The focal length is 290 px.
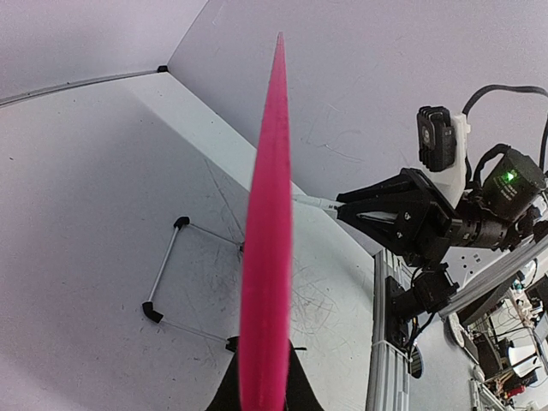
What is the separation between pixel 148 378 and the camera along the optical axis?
228mm

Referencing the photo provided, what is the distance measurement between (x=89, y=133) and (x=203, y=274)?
10.58 inches

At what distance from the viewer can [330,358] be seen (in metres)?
0.391

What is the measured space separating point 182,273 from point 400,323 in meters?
0.467

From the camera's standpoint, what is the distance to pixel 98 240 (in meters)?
0.288

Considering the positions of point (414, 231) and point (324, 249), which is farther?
point (324, 249)

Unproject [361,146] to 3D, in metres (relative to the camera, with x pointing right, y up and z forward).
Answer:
(0.215, 0.121, 0.630)

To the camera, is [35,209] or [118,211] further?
[118,211]

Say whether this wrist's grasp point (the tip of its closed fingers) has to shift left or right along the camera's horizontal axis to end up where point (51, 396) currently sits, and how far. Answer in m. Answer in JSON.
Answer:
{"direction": "left", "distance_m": 0.181}

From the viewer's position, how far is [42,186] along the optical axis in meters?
0.274

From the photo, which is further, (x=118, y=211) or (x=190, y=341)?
(x=118, y=211)

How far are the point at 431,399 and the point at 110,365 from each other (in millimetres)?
612

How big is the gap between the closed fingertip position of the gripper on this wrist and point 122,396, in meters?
0.211

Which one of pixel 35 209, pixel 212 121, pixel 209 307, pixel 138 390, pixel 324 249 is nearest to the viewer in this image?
pixel 138 390

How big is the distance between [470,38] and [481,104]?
0.146 meters

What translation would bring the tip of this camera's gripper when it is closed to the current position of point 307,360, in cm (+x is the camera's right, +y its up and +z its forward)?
(5.7, -17.2, 27.0)

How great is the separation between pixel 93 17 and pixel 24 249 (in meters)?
0.385

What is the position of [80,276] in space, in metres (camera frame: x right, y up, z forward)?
(-0.190, -0.078, 0.249)

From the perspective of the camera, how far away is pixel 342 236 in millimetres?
667

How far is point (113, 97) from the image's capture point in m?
0.462

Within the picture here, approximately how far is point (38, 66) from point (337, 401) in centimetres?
67.8

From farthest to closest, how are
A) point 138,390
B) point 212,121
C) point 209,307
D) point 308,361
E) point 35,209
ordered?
point 212,121, point 308,361, point 209,307, point 35,209, point 138,390

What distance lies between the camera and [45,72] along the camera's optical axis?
34.9cm

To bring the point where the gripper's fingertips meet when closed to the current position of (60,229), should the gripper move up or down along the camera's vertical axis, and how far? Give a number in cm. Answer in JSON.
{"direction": "up", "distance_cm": 2.0}

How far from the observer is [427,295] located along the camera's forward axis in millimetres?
493

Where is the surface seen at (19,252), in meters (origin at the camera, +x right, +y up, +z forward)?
(-0.246, -0.052, 0.214)

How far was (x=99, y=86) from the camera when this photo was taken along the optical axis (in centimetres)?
45.4
